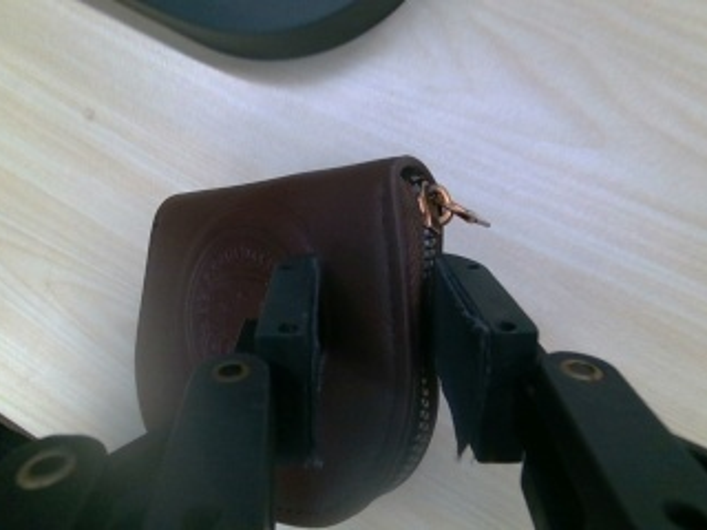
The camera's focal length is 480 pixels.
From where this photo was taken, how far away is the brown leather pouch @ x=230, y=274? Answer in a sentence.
It's 141 millimeters away.
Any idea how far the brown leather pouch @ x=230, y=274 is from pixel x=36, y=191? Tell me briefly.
142 millimeters
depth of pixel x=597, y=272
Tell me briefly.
Maybe 196 millimeters.
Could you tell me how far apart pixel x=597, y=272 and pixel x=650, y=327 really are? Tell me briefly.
Roughly 30 millimeters.
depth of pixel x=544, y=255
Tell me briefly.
Roughly 198 millimeters.
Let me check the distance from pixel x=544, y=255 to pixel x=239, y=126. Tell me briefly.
Looks like 139 millimeters.
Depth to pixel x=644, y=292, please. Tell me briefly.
195 millimeters or so.
